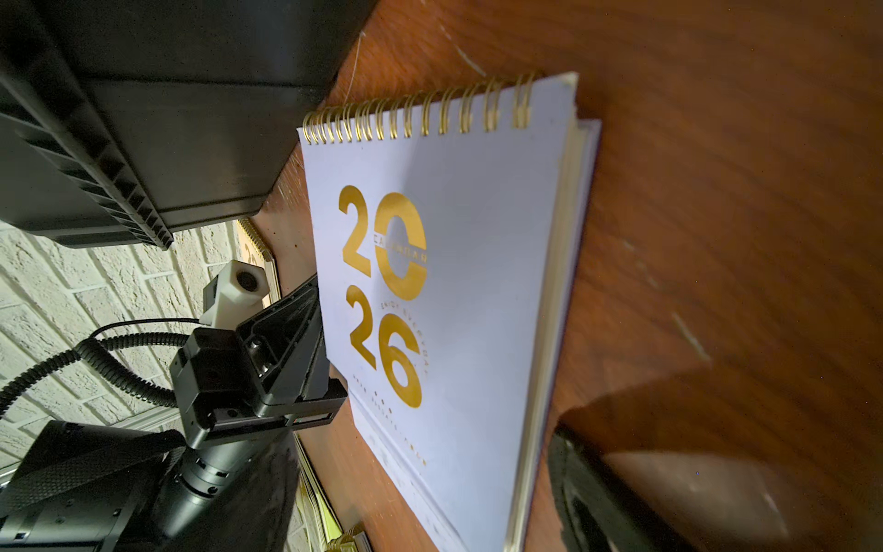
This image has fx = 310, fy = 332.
Input: Distance, please: fingertips to the black ribbed hose @ (115, 372). Reply in plain English.
Output: 0.218m, roughly.
